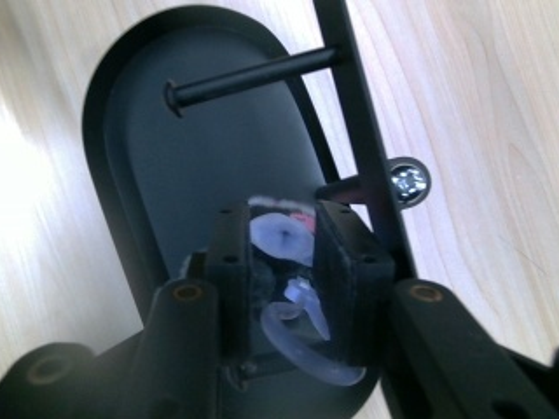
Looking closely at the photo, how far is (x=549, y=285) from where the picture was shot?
10.85 inches

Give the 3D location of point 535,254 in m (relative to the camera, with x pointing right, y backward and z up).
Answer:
(0.176, -0.275, -0.031)

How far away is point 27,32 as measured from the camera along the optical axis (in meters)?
0.267

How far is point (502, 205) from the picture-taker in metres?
0.274

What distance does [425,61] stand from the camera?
0.884 ft

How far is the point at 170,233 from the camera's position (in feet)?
0.896

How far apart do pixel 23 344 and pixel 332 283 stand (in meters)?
0.301

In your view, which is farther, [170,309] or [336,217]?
[336,217]

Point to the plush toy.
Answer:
(282, 262)

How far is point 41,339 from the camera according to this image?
27.9 centimetres

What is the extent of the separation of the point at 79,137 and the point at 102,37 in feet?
0.246

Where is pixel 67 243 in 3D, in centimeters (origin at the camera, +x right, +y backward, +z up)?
(-16.1, -27.5, -2.6)

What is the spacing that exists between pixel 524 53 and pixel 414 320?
0.278 m

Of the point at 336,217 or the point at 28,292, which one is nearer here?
the point at 336,217

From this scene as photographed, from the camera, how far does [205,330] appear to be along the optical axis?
0.060 m

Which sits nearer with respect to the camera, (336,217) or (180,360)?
(180,360)

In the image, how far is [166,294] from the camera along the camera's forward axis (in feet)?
0.229

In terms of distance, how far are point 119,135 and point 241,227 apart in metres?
0.217
